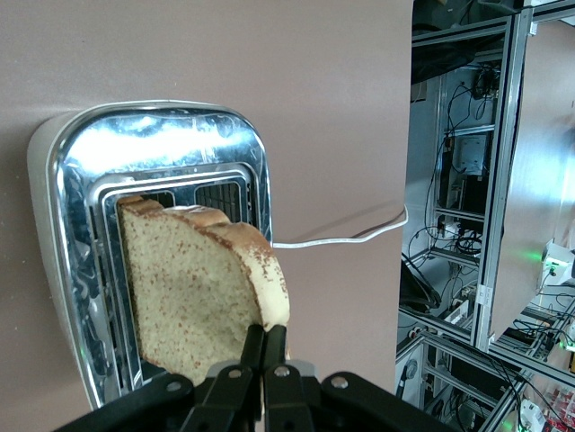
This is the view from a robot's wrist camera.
Say which is nearer to the lens: the bread seen at 194,297 or the toaster seen at 162,136.
Options: the bread | the toaster
the bread
need distance the toaster seen at 162,136 to the bread seen at 194,297
Options: 0.056 m | 0.017 m | 0.102 m | 0.031 m
0.102 m
What's the camera depth reading for pixel 110,157?
Options: 0.198 m | 0.441 m | 0.658 m | 0.295 m
0.198 m
What's the range from the camera to pixel 71,235?
Options: 0.193 m | 0.103 m
0.193 m
Work out how far pixel 330,346 is from the camera's viewpoint.
Options: 0.668 m | 0.228 m | 0.390 m
0.668 m
Please determine how far apart pixel 326,236 and pixel 336,94 are.
Options: 0.156 m | 0.103 m | 0.234 m
0.234 m
